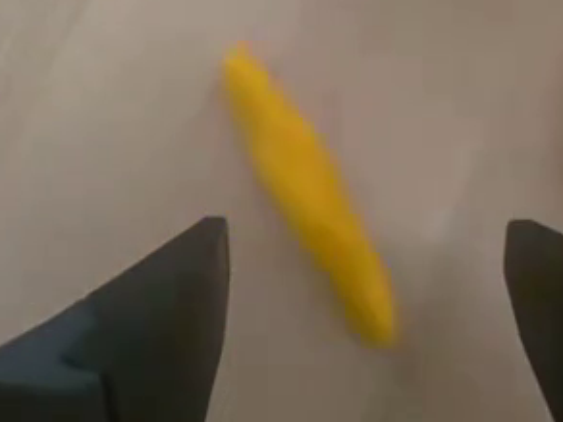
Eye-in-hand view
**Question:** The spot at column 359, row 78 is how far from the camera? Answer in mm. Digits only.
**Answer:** 140

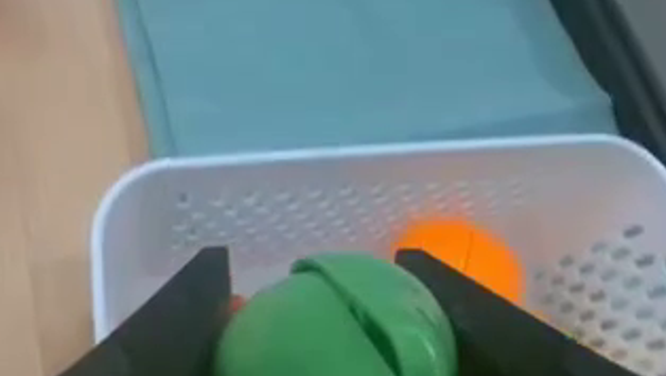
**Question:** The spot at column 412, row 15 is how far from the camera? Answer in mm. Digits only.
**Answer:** 366

